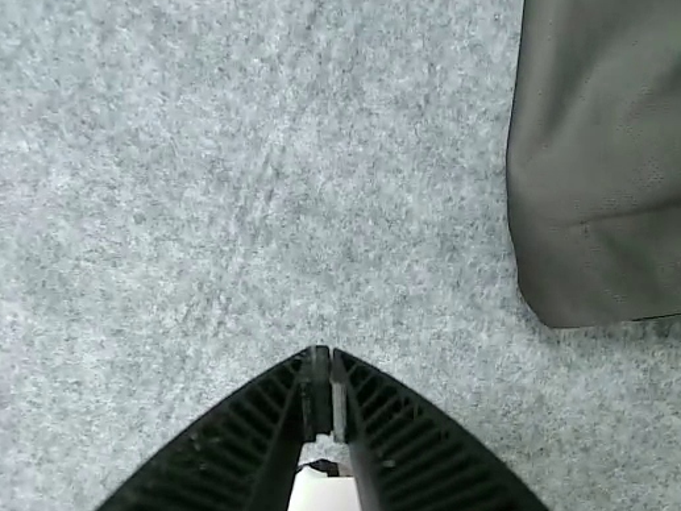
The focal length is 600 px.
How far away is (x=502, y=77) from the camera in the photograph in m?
0.216

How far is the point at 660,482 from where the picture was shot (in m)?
0.238

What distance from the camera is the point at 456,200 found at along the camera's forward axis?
0.224 metres

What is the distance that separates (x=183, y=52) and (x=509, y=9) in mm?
117

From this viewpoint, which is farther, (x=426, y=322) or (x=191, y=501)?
(x=426, y=322)

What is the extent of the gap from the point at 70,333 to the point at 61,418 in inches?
1.42

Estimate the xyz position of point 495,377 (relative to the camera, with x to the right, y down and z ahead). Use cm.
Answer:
(6.1, 4.8, 23.4)

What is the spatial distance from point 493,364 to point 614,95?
109mm

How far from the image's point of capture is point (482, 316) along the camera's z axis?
0.230 meters

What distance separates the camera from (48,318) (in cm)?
23.8

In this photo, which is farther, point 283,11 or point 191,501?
point 283,11

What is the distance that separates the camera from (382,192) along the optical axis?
0.224 meters

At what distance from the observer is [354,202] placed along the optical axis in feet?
0.739

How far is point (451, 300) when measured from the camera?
0.754 ft

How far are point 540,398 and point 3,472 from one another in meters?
0.221

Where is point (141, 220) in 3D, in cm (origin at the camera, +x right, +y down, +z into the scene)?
(-7.5, -1.3, 23.0)
